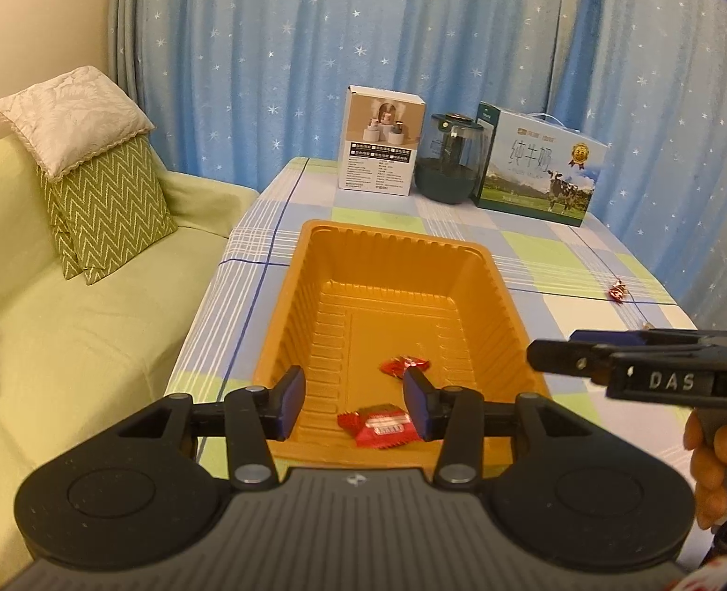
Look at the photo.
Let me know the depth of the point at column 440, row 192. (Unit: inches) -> 24.6 inches
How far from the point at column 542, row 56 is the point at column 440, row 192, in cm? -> 45.4 centimeters
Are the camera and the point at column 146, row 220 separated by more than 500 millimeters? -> yes
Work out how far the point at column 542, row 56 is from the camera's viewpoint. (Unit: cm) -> 59.1 centimeters
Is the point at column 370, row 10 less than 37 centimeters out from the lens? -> no
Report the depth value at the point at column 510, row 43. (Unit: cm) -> 62.8 centimeters
